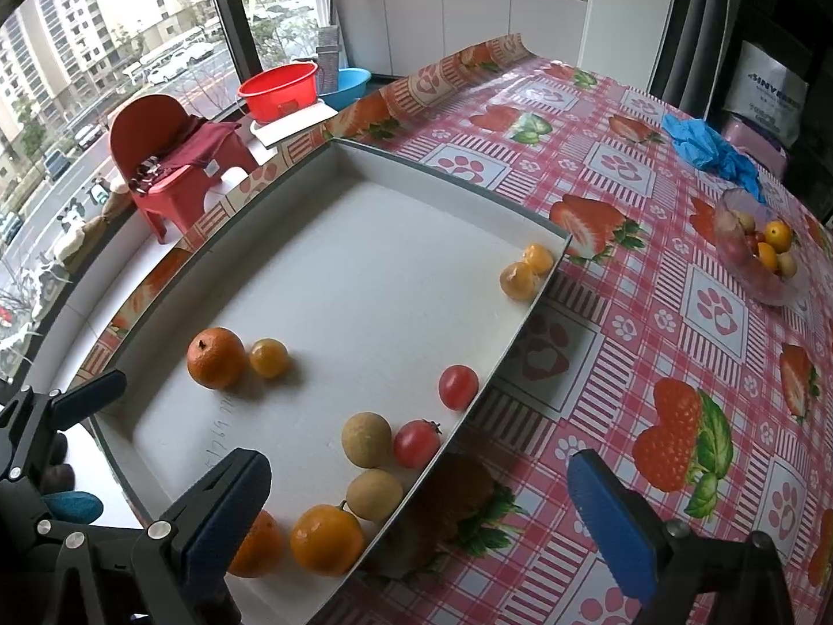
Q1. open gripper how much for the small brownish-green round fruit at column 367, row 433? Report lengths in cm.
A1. 2.6 centimeters

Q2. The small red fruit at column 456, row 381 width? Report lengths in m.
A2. 0.020 meters

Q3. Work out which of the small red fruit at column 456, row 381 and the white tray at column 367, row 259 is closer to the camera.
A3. The small red fruit

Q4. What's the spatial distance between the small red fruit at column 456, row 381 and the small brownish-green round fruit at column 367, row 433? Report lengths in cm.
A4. 5.3 centimeters

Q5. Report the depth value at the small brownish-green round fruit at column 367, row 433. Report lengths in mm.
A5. 170 millimeters

